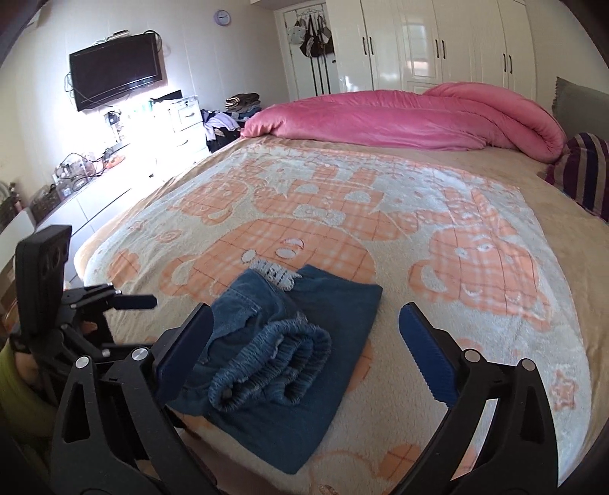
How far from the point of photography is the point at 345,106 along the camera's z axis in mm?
835

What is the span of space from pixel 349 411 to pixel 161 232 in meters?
0.526

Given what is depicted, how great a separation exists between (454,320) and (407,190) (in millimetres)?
330

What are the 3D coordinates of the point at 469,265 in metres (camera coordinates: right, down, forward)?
(0.248, 0.033, 0.287)

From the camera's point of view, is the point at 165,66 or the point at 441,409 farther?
the point at 165,66

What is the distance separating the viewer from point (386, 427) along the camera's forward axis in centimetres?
15.5

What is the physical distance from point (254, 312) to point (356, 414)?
15.0 cm

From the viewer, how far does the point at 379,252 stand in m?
0.346

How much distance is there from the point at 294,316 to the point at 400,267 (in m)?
0.173

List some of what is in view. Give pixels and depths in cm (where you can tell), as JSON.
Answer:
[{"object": "pants", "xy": [289, 358], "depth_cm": 19.5}, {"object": "elastic waistband", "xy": [274, 369], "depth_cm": 18.7}, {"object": "bed", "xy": [563, 248]}, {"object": "pink quilt", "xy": [400, 114], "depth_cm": 71.7}]

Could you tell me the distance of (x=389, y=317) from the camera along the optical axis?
0.835 ft

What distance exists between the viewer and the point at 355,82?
2159 mm

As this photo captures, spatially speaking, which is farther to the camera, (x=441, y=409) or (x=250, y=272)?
(x=250, y=272)

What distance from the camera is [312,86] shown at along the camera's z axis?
289.1 cm

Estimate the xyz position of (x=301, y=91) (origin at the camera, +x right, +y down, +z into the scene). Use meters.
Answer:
(-0.043, -2.285, 3.018)

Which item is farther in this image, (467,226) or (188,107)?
(188,107)

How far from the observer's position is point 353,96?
1023 millimetres

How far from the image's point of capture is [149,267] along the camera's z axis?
0.383 m
